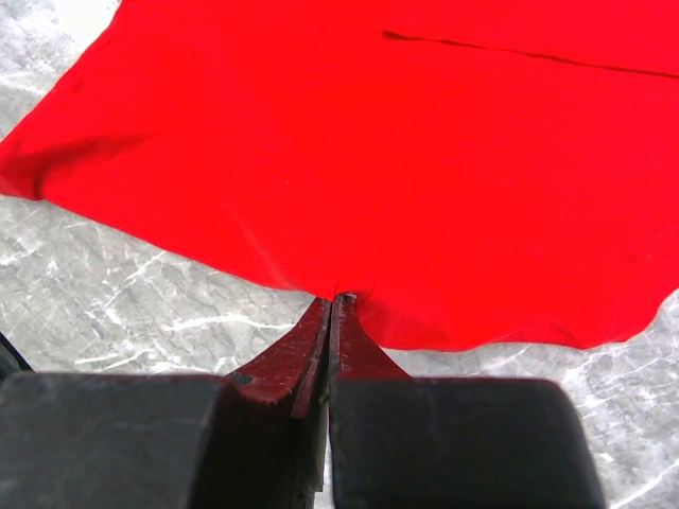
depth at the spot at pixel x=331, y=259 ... 0.219 metres.
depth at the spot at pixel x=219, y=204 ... 0.215 metres.
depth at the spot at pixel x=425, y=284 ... 0.221 metres.
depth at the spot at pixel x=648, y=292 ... 0.226 metres.
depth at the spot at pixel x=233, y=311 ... 0.229 metres.
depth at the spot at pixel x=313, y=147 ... 0.212 metres.
